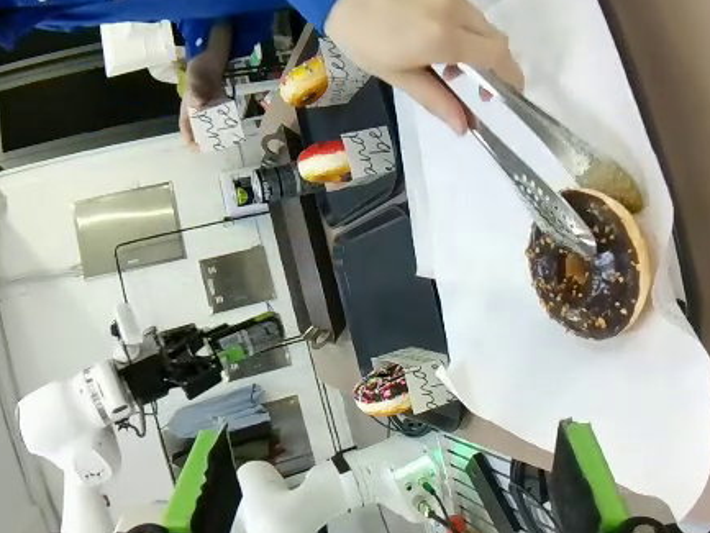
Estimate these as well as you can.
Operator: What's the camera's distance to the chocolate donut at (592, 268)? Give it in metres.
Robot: Around 0.332 metres.
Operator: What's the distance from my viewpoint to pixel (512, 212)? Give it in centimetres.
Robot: Around 43.3 centimetres.
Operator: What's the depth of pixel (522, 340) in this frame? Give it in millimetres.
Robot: Around 456 millimetres.
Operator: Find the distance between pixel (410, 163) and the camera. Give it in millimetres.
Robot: Around 535 millimetres.
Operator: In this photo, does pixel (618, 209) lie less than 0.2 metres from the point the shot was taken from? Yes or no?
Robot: No.
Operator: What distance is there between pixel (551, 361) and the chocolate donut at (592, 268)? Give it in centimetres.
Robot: Around 11.6 centimetres.
